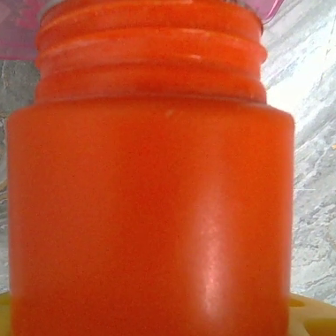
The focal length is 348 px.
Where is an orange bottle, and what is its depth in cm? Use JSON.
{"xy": [150, 226], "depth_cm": 5.3}
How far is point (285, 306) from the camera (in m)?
0.065
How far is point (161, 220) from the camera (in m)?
0.053
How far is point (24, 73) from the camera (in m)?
0.106
